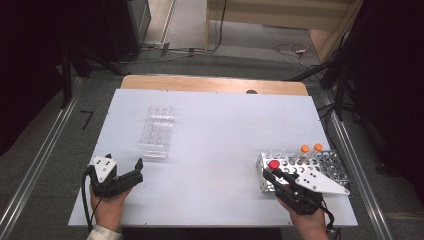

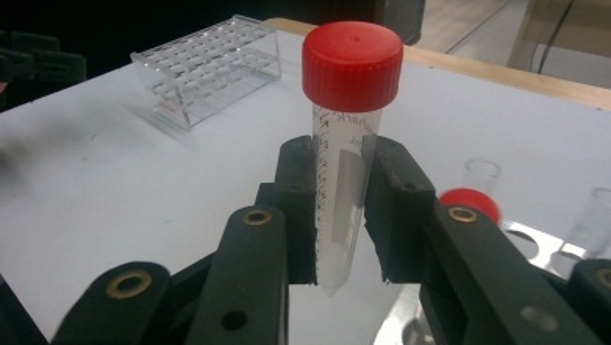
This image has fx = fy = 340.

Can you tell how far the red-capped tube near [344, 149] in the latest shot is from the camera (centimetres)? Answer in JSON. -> {"estimate_cm": 7.8}
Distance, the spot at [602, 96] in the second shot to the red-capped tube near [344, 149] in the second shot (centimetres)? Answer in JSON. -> {"estimate_cm": 52.5}
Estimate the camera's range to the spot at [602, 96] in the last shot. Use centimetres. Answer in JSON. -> {"estimate_cm": 42.8}
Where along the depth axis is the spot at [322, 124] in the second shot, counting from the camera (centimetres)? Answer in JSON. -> {"estimate_cm": 7.4}
